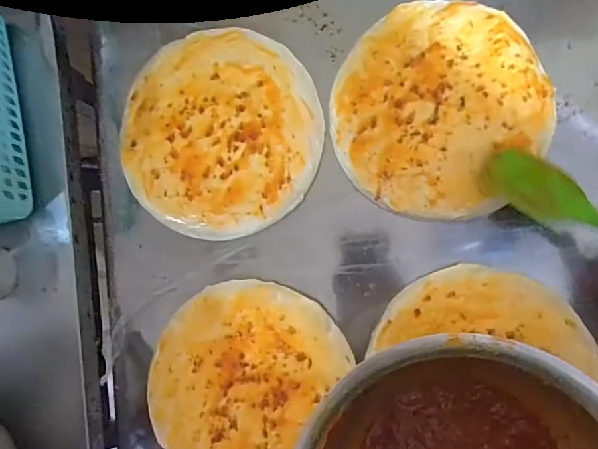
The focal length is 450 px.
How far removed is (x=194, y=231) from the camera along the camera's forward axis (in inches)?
17.30

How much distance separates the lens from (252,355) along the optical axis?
1.396 ft

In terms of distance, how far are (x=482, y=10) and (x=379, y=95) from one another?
11.9 cm

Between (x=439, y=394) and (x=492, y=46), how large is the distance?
308 mm

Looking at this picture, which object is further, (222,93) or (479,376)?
(222,93)

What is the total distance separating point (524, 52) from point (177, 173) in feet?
1.125

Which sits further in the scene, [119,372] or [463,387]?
[119,372]

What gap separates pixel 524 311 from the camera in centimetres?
39.3

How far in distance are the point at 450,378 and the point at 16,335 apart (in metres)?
0.420

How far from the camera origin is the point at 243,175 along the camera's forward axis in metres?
0.434

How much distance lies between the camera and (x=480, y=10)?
1.335 feet

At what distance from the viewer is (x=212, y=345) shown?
0.429 metres

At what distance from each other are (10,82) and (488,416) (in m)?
0.493

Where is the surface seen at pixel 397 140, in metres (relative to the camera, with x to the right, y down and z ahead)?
(0.092, -0.079, 0.417)

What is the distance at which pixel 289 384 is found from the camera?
0.416 m

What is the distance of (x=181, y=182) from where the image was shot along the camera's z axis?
43.8 cm

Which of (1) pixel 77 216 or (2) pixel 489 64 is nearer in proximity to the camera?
(2) pixel 489 64

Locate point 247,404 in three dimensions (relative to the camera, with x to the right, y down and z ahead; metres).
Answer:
(-0.049, 0.170, 0.421)

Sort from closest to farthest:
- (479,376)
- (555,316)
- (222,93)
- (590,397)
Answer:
(590,397), (479,376), (555,316), (222,93)

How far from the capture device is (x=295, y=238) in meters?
0.793

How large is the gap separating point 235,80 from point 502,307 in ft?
1.073

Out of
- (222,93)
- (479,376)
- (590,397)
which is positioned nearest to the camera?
(590,397)

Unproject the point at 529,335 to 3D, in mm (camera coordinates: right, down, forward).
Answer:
(203, 97, 391)
